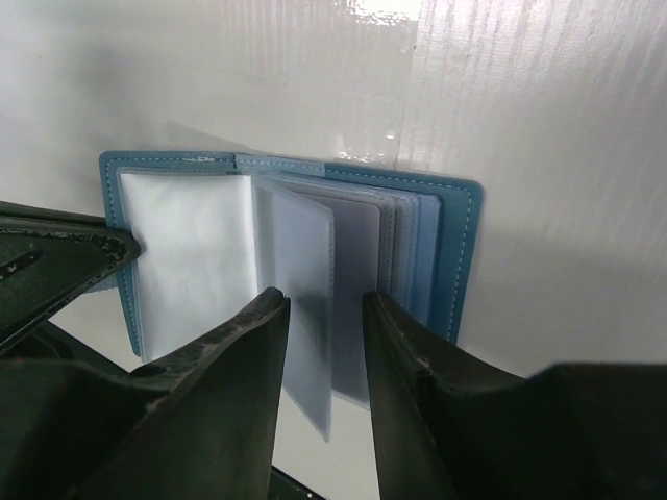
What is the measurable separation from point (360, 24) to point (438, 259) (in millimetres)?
83

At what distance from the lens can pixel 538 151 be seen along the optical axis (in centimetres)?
12.0

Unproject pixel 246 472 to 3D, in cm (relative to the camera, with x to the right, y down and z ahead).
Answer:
(-1.7, 4.4, 8.0)

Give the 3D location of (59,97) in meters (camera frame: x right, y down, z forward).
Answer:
(-0.153, -0.084, 0.228)

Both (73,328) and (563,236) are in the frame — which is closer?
(563,236)

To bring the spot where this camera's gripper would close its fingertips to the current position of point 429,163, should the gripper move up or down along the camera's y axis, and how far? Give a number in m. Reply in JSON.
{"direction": "up", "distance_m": 0.047}

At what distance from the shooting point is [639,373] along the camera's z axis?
0.107 ft

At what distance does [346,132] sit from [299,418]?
0.151 metres

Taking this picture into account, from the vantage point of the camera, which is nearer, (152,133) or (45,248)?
(45,248)

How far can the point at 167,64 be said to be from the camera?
0.593 feet

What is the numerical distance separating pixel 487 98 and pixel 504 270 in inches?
2.19

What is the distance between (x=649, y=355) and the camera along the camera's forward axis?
0.123m

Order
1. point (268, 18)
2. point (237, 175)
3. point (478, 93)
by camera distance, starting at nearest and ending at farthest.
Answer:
1. point (478, 93)
2. point (268, 18)
3. point (237, 175)

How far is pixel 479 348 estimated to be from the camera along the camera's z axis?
15.1cm

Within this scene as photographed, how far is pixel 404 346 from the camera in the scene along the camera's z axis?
88 millimetres

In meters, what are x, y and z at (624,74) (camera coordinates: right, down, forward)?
(0.076, -0.045, 0.105)

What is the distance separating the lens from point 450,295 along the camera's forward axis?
14.8cm

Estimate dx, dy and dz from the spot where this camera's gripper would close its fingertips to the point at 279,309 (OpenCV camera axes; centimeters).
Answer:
(-1.3, 0.0, -2.6)

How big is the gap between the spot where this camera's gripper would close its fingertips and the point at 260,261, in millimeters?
42

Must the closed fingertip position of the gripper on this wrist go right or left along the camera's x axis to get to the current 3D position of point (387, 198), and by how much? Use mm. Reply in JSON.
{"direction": "right", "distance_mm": 22}

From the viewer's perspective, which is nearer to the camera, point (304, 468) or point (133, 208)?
point (133, 208)

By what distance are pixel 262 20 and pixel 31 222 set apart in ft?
0.394

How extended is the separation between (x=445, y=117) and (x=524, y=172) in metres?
0.030

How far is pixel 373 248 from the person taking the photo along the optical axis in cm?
14.7

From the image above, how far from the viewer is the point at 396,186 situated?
144 millimetres

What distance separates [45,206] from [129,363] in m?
0.123

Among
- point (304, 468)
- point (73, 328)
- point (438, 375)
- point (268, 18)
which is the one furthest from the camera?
point (73, 328)
